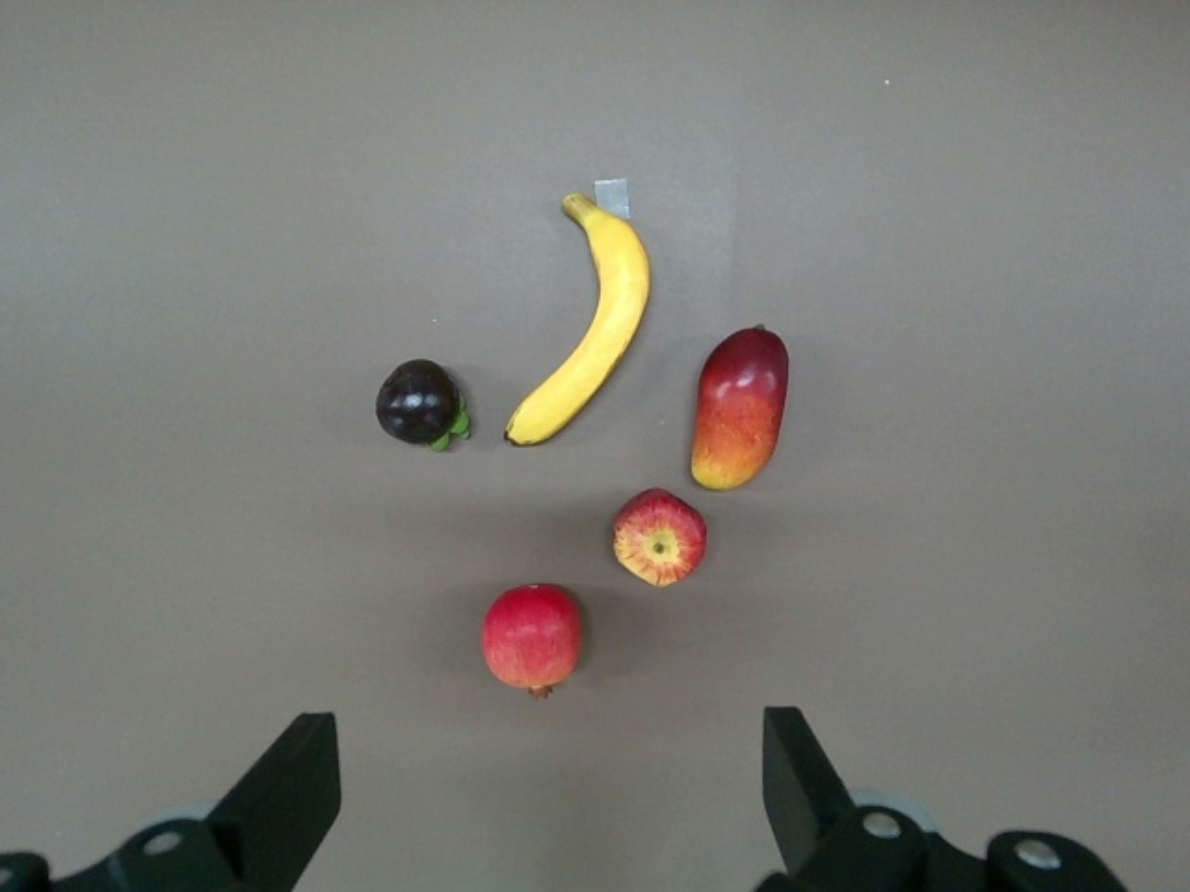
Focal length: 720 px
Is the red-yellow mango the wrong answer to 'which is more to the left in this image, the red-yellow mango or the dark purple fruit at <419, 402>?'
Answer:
yes
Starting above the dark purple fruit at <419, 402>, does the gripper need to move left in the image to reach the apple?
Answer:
no
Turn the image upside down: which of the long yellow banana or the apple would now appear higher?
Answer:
the apple
